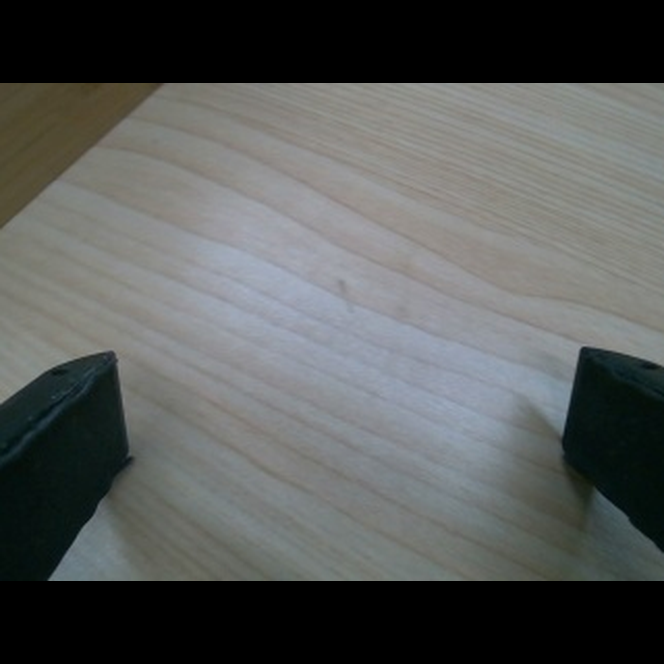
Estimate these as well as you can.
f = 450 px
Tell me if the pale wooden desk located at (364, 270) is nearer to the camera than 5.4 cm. no
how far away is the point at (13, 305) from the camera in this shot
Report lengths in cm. 10.6
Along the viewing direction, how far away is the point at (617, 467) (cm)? 7.5
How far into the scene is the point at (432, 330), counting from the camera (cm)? 11.0
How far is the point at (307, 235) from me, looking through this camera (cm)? 12.1
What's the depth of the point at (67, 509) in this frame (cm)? 6.3
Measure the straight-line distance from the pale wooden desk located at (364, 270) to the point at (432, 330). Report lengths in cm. 2.3
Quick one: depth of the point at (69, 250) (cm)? 11.5
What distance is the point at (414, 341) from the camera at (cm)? 10.8
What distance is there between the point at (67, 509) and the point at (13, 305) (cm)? 6.8
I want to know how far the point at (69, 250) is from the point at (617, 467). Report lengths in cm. 12.9
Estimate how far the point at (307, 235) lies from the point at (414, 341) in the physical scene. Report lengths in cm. 4.0
